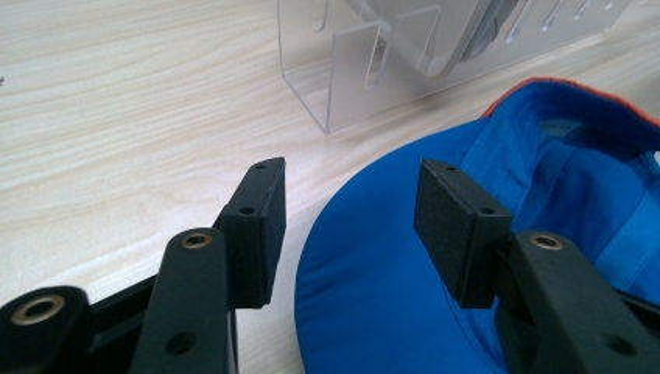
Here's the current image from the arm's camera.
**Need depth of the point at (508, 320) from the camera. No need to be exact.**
7 cm.

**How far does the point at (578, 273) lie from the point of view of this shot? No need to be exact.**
6 cm.

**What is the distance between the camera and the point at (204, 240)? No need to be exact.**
7 cm.

